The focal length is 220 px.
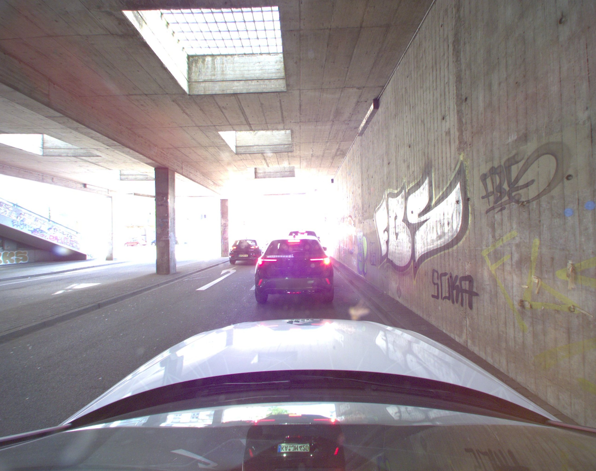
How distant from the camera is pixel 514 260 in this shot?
2164 mm

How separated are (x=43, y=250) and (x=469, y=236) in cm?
2239

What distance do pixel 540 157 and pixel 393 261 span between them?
3.27 metres

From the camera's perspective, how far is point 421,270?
381cm

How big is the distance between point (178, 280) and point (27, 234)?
12.1m

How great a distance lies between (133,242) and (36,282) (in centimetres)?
4312

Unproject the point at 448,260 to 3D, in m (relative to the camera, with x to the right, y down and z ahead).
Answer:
(2.05, 0.37, 3.11)

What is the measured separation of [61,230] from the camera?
13.9m

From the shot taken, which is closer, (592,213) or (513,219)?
(592,213)

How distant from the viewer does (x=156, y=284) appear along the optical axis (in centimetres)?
682

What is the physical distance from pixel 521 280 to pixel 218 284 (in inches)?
272

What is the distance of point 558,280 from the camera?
1762mm

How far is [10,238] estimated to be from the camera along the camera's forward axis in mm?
12736

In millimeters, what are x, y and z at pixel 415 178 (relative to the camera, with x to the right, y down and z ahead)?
(2027, -983, 3975)

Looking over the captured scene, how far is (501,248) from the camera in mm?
2292

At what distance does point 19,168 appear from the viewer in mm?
10410

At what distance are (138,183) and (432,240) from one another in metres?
15.8

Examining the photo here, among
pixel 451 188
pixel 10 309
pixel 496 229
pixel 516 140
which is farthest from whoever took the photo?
pixel 10 309

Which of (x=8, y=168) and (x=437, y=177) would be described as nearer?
(x=437, y=177)

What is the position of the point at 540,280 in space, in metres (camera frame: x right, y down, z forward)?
(2.04, 0.39, 1.91)

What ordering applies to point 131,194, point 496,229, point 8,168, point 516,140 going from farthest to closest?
point 131,194, point 8,168, point 496,229, point 516,140

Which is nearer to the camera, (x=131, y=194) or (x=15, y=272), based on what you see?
(x=15, y=272)

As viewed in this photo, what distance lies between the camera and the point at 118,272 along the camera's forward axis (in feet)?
32.6
